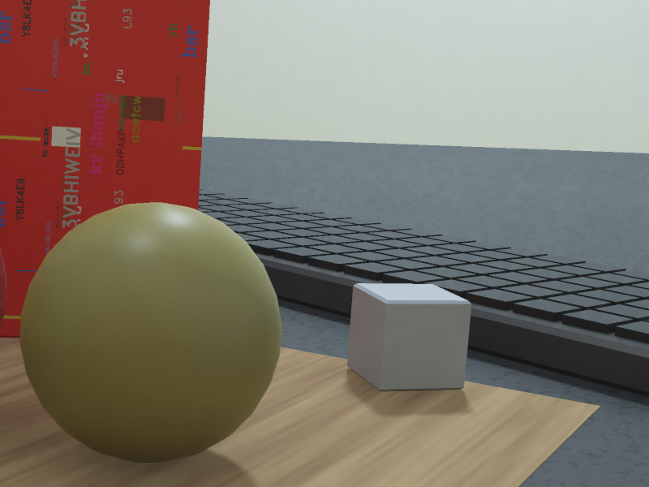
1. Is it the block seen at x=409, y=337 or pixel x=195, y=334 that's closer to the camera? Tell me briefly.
Pixel x=195, y=334, it seems.
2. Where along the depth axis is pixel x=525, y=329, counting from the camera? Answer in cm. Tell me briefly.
Depth: 38.0 cm.
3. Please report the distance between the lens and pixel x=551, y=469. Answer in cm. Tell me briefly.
Depth: 28.1 cm.
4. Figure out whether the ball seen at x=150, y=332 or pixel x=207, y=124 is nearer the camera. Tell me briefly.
Closer: the ball seen at x=150, y=332
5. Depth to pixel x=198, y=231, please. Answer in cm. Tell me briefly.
Maybe 25.1 cm.
